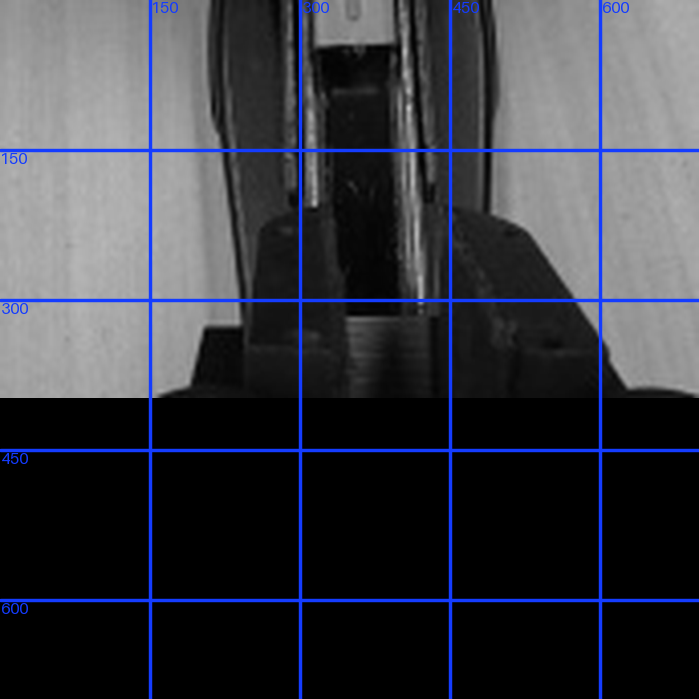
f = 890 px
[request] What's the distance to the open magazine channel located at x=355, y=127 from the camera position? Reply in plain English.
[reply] I'd say 0.123 m.
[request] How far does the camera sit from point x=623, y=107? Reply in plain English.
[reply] Point x=623, y=107 sits about 0.175 m away.
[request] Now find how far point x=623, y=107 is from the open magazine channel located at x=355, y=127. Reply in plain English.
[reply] ~0.075 m
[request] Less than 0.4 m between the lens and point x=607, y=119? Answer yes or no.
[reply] Yes.
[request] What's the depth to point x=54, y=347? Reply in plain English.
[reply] Its depth is about 0.164 m.
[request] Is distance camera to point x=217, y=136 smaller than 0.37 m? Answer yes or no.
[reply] Yes.
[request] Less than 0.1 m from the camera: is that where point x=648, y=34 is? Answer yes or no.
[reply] No.
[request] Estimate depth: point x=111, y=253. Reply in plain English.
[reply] Estimated at 0.168 m.
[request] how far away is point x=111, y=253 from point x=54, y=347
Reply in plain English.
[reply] Approximately 0.021 m.
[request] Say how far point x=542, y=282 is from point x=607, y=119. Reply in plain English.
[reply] Around 0.099 m, point to point.
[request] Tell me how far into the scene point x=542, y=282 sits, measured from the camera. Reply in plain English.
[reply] 0.084 m or so.
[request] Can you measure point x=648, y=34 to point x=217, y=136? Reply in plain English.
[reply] They're about 0.088 m apart.
